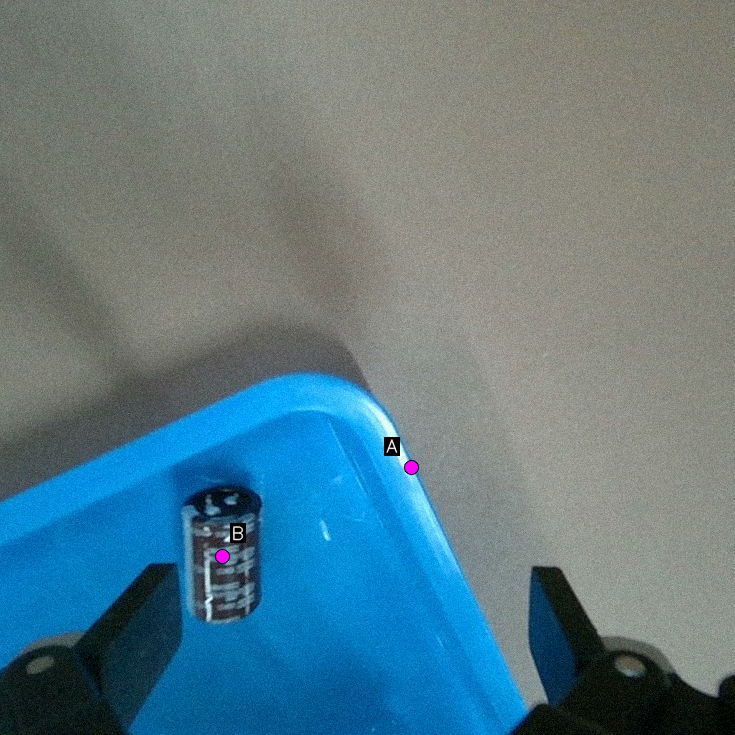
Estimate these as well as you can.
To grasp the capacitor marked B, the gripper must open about 1.1 inches.
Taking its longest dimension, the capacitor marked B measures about 2.1 inches.
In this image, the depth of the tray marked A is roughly 8.9 inches.
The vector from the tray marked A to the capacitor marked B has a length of 3.1 inches.
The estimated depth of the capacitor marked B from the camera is 8.9 inches.
